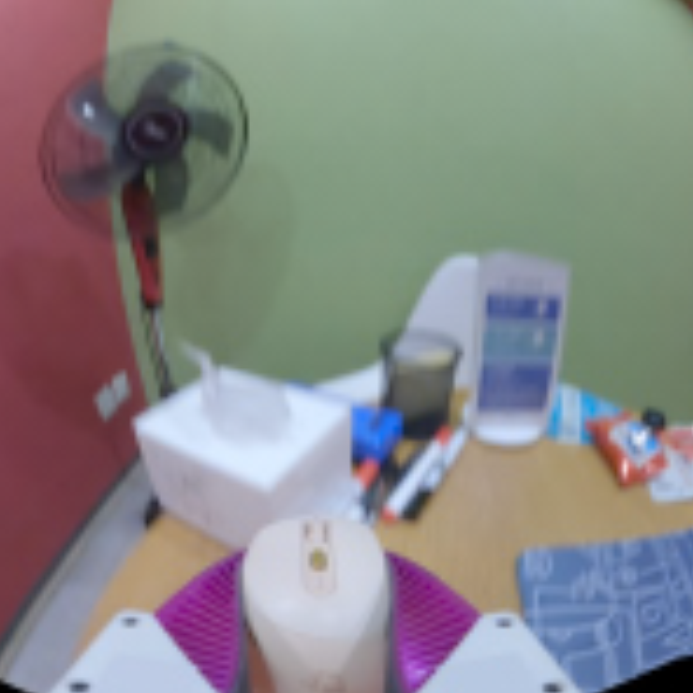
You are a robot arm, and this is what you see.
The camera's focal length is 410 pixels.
Q: what is distance of the standing fan @ (147, 133) to the camera
Give it in m.
A: 0.621
Q: Is the white box-shaped container @ (236, 456) more than 0.47 m from where the picture was taken? Reply YES or NO.
A: NO
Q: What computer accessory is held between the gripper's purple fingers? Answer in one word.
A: Mouse
Q: Of the two, the spot at (550, 381) and the wooden desk @ (493, 517), which is closest to the camera?
A: wooden desk @ (493, 517)
Q: Would you say the colourful snack packet @ (662, 456) lies more than 0.7 m from where the camera is? Reply YES or NO.
A: NO
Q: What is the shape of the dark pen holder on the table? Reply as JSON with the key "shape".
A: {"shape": "cylindrical"}
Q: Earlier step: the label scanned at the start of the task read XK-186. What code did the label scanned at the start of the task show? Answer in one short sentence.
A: The scanned label showed XK-186.
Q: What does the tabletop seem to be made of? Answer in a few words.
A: Light brown wood
